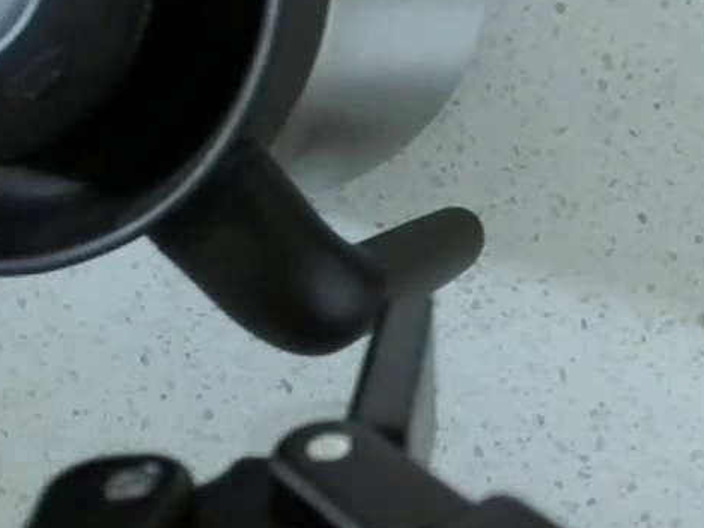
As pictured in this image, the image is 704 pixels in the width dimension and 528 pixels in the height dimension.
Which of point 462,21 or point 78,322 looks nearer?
point 462,21

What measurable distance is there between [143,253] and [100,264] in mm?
17

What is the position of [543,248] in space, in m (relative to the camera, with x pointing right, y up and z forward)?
(0.066, 0.005, 0.373)

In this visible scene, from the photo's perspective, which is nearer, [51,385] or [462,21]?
[462,21]

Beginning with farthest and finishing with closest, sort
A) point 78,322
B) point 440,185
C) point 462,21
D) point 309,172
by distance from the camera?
point 78,322
point 440,185
point 462,21
point 309,172

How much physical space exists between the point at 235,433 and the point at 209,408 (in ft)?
0.044

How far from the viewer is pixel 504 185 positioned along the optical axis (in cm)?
37.1

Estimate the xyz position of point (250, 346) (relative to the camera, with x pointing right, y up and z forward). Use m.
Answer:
(-0.035, -0.030, 0.411)

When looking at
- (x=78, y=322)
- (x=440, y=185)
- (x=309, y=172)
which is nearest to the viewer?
(x=309, y=172)

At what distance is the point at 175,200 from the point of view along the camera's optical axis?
0.215 metres

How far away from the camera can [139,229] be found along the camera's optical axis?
217 mm

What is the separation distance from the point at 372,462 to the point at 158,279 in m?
0.309

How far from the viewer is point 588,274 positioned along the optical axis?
37.0 centimetres

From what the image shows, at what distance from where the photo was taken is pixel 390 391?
130 mm

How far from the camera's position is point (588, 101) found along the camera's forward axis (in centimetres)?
35.6

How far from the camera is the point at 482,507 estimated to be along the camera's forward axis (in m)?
0.097

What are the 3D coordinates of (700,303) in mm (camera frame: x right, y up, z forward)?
(118, -14, 362)

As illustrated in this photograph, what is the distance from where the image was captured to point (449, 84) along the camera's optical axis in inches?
13.79

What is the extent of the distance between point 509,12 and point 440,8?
5.7 centimetres

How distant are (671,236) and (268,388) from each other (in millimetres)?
156

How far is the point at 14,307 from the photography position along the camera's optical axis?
1.421 feet

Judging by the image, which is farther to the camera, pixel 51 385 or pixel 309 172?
pixel 51 385

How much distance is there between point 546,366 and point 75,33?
22.6 centimetres
